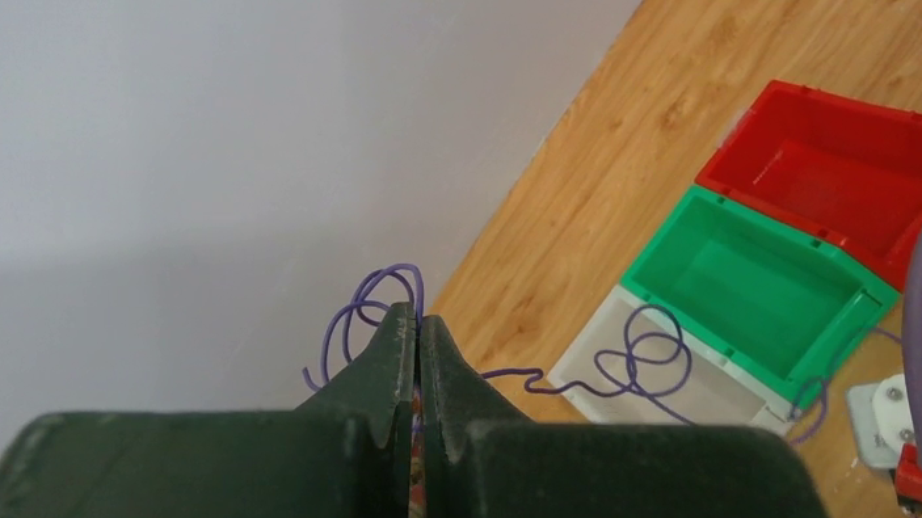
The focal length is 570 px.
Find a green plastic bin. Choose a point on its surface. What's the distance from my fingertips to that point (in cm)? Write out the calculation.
Where the fingertips would meet: at (419, 320), depth ≈ 14.9 cm
Green plastic bin: at (769, 293), depth ≈ 53.8 cm
Ahead = object depth − fingertip depth = 53.8 − 14.9 = 38.9 cm
Right of the fingertips ≈ 33.3 cm
Down from the fingertips ≈ 2.3 cm
Total distance = √(ahead² + right² + down²) = √(38.9² + 33.3² + 2.3²) = 51.3 cm
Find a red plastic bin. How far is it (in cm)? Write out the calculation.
Position in the image: (838, 164)
Edges: (801, 229), (867, 104)
Size in pixels = √((867 − 801)² + (229 − 104)²) = 141 px
Real size ≈ 12.0 cm
Distance from the camera = focal length × real size / size in pixels = 570 × 12.0 / 141 = 48.5 cm
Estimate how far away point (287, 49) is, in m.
0.57
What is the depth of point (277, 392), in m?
0.77
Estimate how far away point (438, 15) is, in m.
0.64
